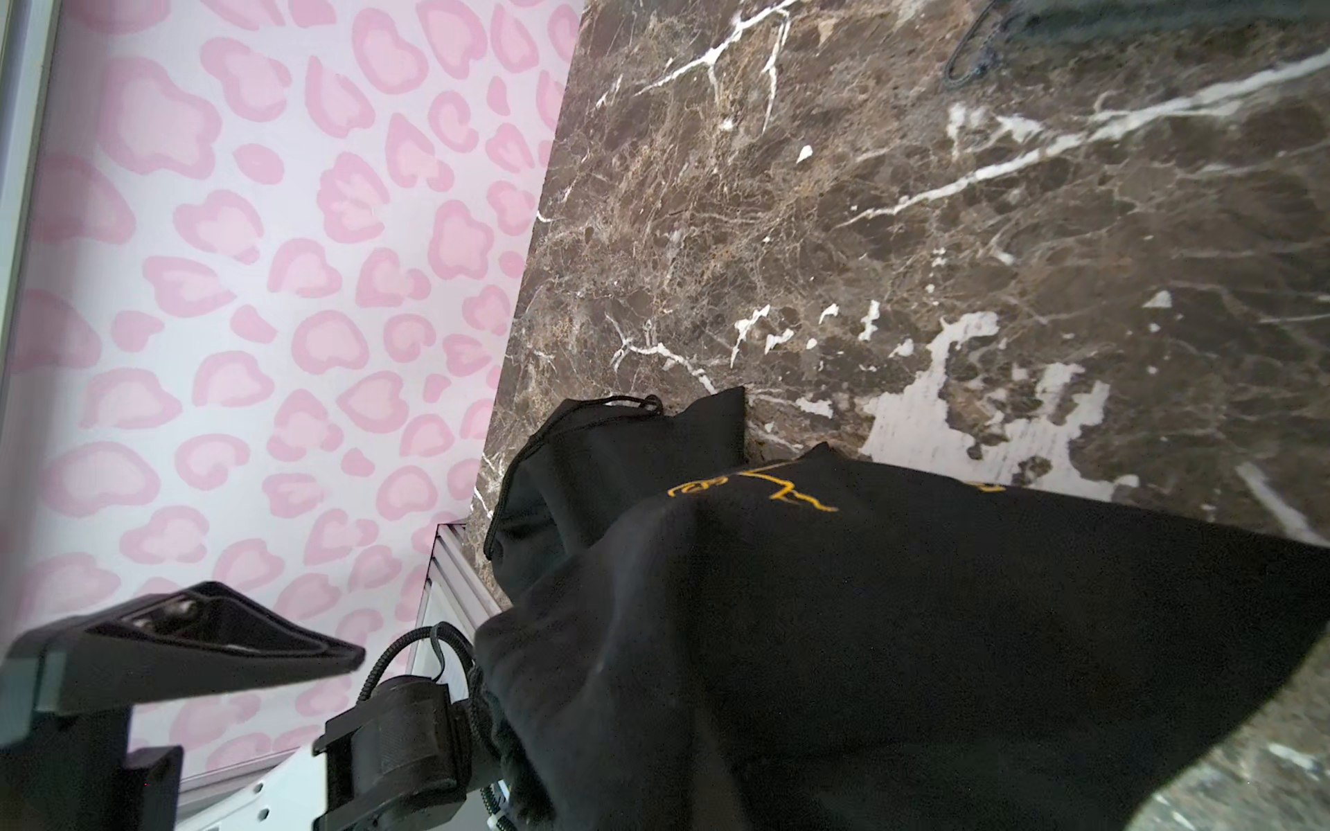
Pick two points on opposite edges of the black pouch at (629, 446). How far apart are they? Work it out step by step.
Real size ≈ 18.9 cm
Opposite edges: (487, 532), (724, 390)
Size in pixels = √((724 - 487)² + (532 - 390)²) = 276 px
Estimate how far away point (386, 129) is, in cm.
51.3
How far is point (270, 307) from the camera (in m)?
0.487
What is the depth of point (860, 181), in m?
0.260
